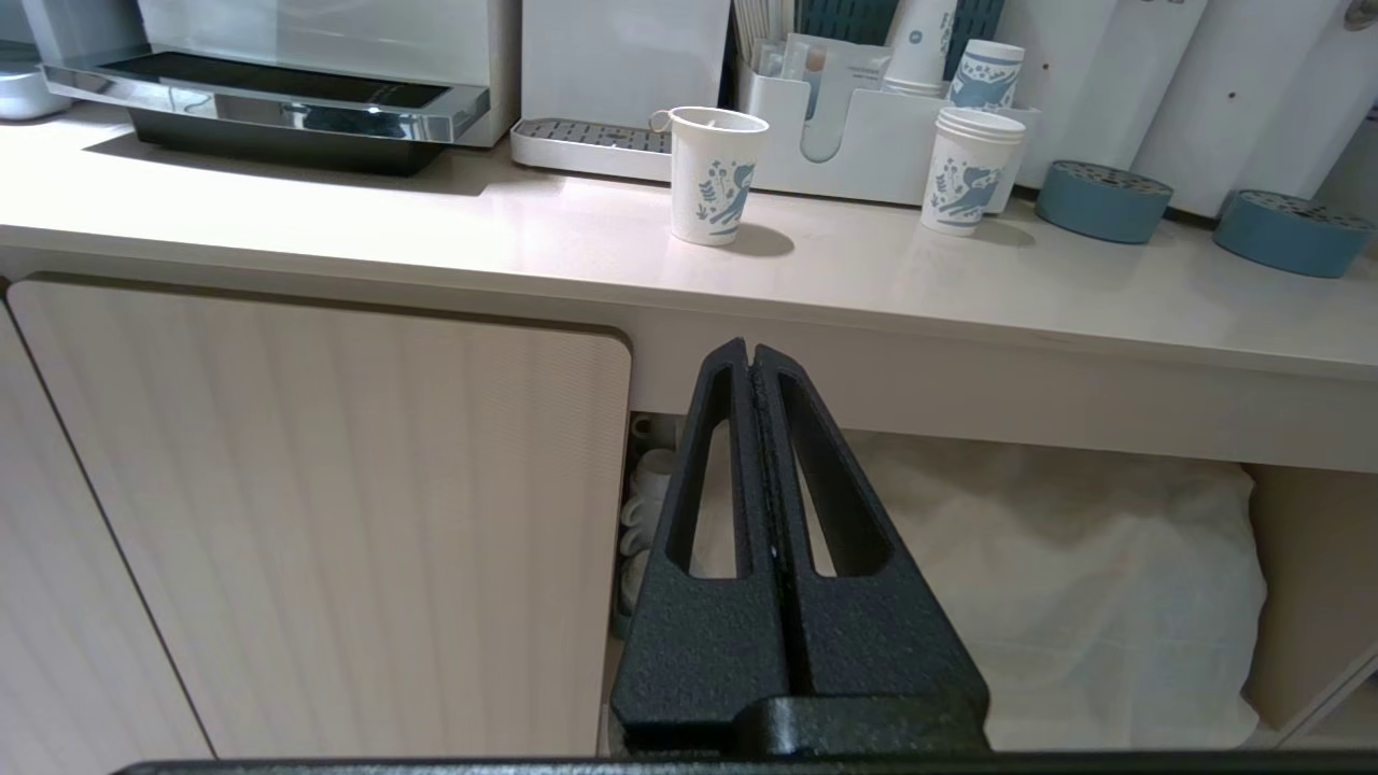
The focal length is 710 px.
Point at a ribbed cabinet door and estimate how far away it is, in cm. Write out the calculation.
Position in the image: (322, 516)
Endpoints: (107, 514), (611, 560)
Size in pixels = sqrt((611 - 107)^2 + (560 - 514)^2) = 506 px
Real size: about 40.4 cm
Depth = focal length * real size / size in pixels = 710 * 40.4 / 506 = 56.7 cm
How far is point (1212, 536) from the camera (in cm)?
82.6
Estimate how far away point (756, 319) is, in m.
0.493
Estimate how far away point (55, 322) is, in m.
0.468
